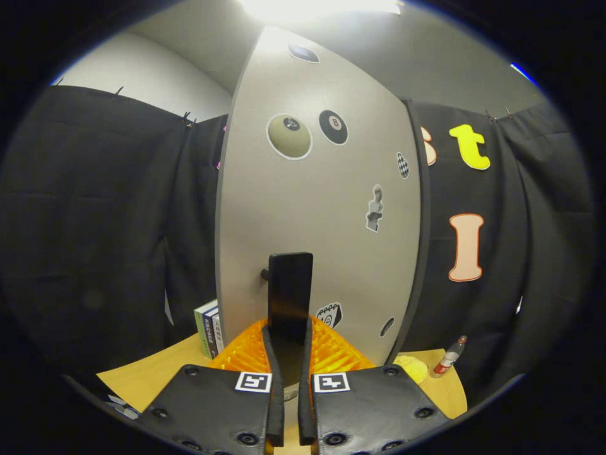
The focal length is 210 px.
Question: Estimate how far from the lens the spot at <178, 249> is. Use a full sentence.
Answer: The estimated depth of the spot at <178, 249> from the camera is 72.5 centimetres.

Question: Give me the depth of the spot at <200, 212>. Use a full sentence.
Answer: Judging by eye, the spot at <200, 212> is 76.0 centimetres from the camera.

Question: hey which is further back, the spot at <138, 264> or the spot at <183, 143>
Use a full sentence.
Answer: For the spot at <138, 264> versus the spot at <183, 143>, the deeper object is the spot at <183, 143>.

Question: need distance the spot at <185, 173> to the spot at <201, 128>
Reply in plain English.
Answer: Straight-line distance, the spot at <185, 173> to the spot at <201, 128>: 28.2 centimetres.

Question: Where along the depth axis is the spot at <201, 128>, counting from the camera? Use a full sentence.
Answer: The camera is separated from the spot at <201, 128> by 78.8 centimetres.

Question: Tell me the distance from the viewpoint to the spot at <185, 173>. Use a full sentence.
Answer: The spot at <185, 173> is at a depth of 74.3 centimetres.

